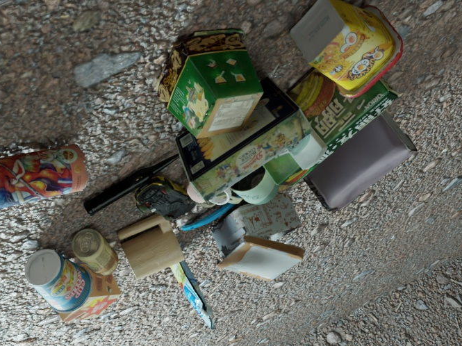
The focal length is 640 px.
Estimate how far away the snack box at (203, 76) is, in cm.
87.1
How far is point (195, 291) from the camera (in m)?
1.34
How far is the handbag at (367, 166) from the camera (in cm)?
122.9
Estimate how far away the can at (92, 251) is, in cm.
117.8
